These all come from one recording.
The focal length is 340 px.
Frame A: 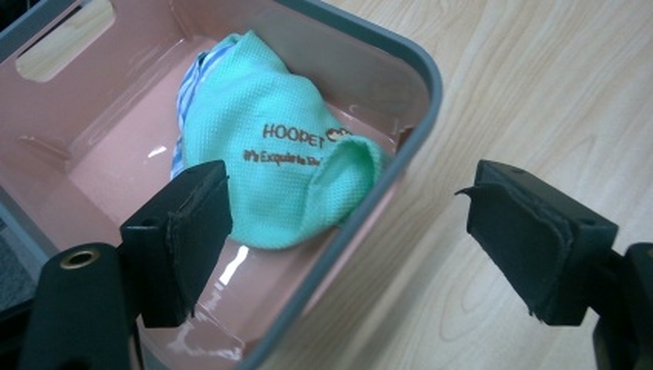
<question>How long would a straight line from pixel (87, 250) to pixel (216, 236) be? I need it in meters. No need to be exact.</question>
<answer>The segment joining pixel (87, 250) and pixel (216, 236) has a length of 0.03 meters.</answer>
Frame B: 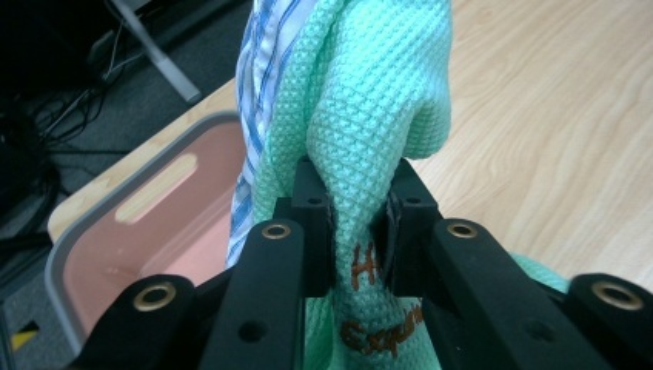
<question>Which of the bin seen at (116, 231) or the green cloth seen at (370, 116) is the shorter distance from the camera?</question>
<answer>The bin seen at (116, 231) and the green cloth seen at (370, 116) differ in depth, and the closer of them is the green cloth.</answer>
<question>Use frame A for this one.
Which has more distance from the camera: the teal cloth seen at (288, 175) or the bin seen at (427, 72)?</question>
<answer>From the camera's viewpoint, the farther of the bin seen at (427, 72) and the teal cloth seen at (288, 175) is the teal cloth.</answer>
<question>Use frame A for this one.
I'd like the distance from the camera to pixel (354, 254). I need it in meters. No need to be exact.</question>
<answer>Pixel (354, 254) lies at roughly 0.22 meters from the camera.</answer>
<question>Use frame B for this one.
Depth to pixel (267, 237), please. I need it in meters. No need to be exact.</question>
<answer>The distance from the camera to pixel (267, 237) is 0.07 meters.</answer>
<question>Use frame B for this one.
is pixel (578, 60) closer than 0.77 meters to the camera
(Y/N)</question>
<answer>Y</answer>
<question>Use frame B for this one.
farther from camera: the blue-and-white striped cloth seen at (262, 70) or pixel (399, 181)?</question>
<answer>Comparing how far the blue-and-white striped cloth seen at (262, 70) and pixel (399, 181) are from the camera, the farther is the blue-and-white striped cloth seen at (262, 70).</answer>
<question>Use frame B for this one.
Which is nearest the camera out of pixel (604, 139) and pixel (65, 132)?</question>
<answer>Between pixel (604, 139) and pixel (65, 132), the lens is nearest to pixel (604, 139).</answer>
